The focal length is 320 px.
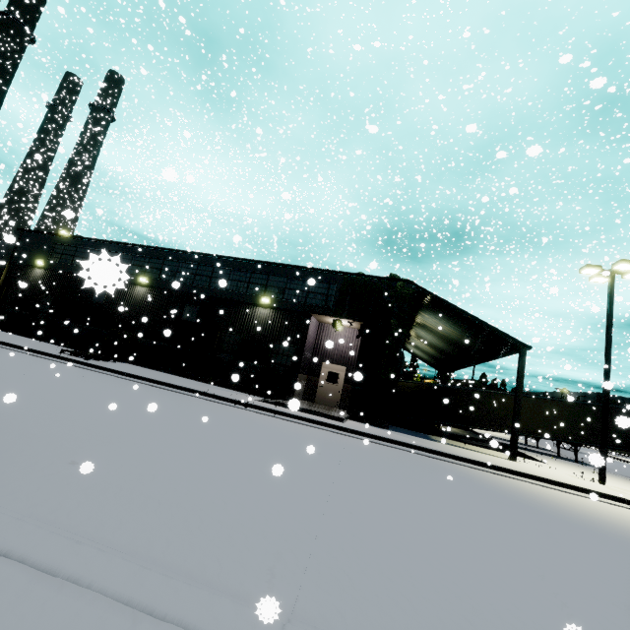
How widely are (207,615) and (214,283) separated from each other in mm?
19297

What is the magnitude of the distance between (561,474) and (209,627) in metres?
16.7

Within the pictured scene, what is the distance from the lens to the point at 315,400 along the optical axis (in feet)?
62.7

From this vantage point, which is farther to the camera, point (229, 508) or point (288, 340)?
point (288, 340)

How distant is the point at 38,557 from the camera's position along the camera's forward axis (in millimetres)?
2393

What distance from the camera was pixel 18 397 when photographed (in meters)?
7.80

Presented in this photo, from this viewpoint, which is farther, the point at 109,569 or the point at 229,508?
the point at 229,508

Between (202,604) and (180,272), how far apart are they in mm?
20913

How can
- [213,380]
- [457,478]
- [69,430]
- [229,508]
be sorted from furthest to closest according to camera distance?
[213,380]
[457,478]
[69,430]
[229,508]

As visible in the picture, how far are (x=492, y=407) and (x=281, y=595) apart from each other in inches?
926

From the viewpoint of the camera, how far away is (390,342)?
1652cm

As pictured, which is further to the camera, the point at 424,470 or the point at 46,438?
the point at 424,470

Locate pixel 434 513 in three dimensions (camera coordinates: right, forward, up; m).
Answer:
(2.34, 6.17, -3.89)

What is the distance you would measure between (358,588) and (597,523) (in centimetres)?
866

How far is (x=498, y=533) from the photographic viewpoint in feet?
19.4

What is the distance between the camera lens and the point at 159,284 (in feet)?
68.5

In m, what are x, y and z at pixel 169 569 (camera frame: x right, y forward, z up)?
(-1.39, 3.02, -2.44)

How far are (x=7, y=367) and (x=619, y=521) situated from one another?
20.1 m

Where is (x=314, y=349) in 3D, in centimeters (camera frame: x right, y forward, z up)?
(-3, 1967, -218)

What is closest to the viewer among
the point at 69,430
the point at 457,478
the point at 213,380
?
the point at 69,430

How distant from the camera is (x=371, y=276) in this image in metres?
17.7

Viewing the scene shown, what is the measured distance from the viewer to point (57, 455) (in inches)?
197

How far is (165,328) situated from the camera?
789 inches
